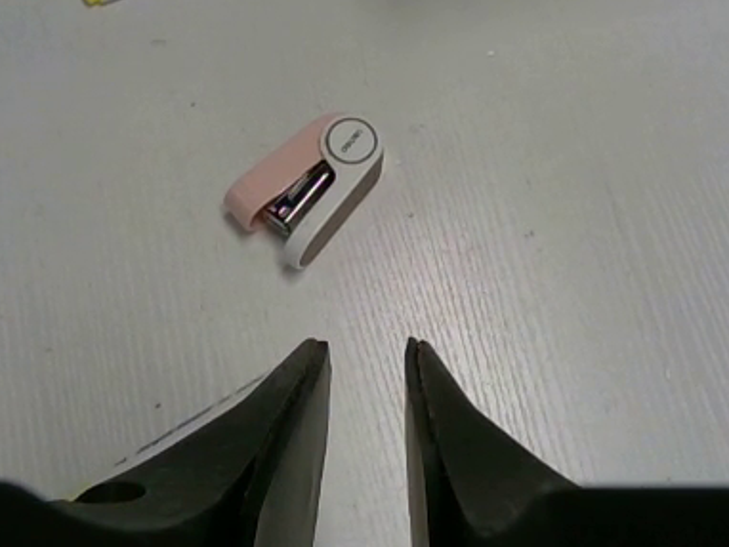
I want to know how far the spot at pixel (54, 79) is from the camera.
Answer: ~33.6 cm
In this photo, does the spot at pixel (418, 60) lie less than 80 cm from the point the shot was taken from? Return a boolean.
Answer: True
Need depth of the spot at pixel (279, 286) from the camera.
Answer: ~31.7 cm
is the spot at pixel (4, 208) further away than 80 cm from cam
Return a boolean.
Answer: False
